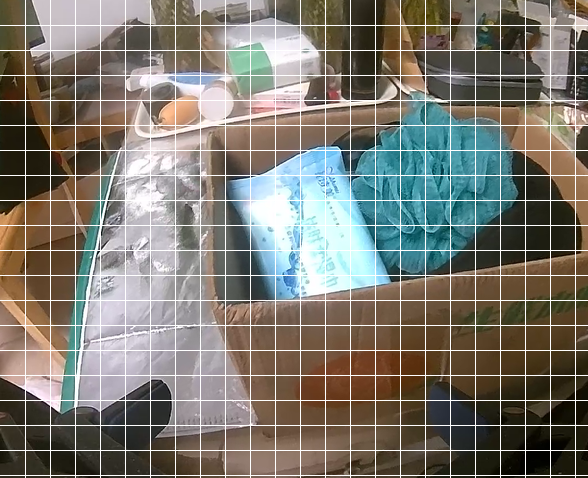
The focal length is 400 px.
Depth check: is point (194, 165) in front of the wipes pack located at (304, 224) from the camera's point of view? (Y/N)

N.

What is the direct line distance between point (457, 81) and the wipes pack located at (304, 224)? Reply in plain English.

442mm

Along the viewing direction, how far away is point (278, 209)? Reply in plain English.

Close to 244mm.

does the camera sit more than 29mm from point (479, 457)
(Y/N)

Y.

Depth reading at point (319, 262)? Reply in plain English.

Point (319, 262) sits about 235mm away.

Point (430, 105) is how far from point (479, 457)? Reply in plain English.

Around 230mm.

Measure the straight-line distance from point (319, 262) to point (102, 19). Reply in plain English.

Estimated: 1182mm.

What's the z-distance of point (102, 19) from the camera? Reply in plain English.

Its depth is about 986mm.

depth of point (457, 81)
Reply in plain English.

The depth is 534mm.

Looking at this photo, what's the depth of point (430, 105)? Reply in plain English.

I'd say 246mm.

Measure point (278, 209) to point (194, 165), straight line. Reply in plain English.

My estimate is 317mm.

